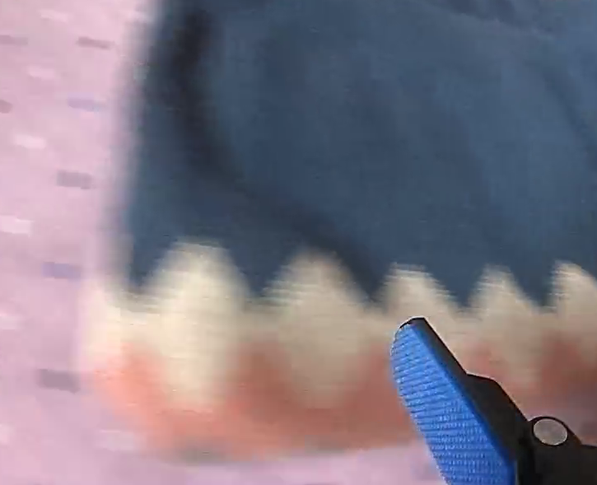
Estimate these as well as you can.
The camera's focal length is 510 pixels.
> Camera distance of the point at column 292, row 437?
Roughly 0.166 m from the viewpoint.
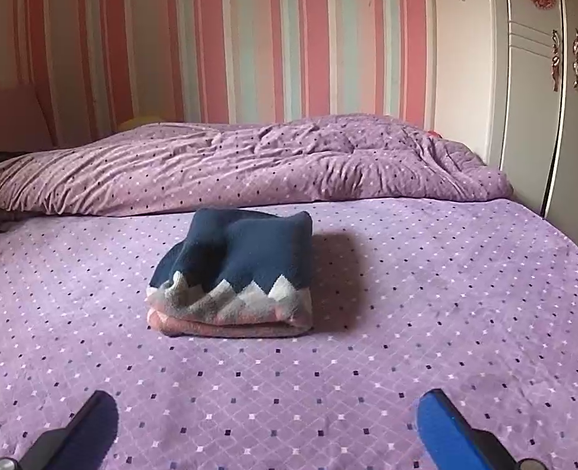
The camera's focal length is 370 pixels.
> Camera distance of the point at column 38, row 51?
Roughly 1.572 m from the viewpoint.
